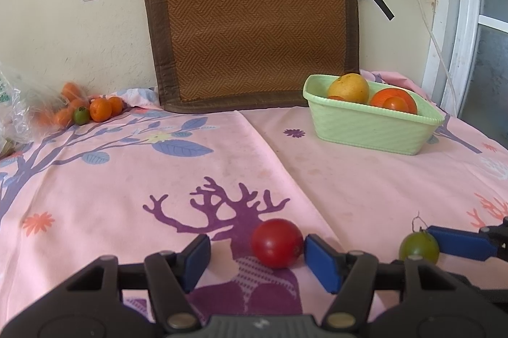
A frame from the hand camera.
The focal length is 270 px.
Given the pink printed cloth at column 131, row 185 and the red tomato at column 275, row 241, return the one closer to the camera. the red tomato
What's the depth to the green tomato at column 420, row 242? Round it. 6 inches
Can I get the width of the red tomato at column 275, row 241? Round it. 1 inch
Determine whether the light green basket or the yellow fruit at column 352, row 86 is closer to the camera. the light green basket
